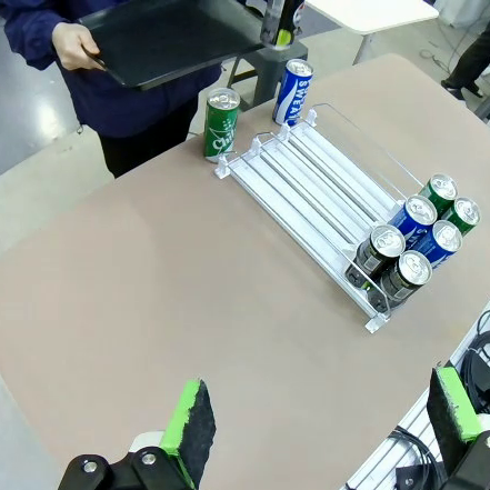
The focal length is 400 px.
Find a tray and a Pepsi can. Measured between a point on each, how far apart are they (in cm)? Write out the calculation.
Tray: pixel (152, 41), depth ≈ 53.9 cm
Pepsi can: pixel (441, 241), depth ≈ 54.7 cm
Difference across the image ≈ 53.8 cm
Depth difference = 54.7 − 53.9 = 0.8 cm
Total distance = √(difference across the image² + depth difference²) = √(53.8² + 0.8²) = 53.8 cm
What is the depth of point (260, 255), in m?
0.632
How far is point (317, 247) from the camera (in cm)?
65.5
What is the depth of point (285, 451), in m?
0.514
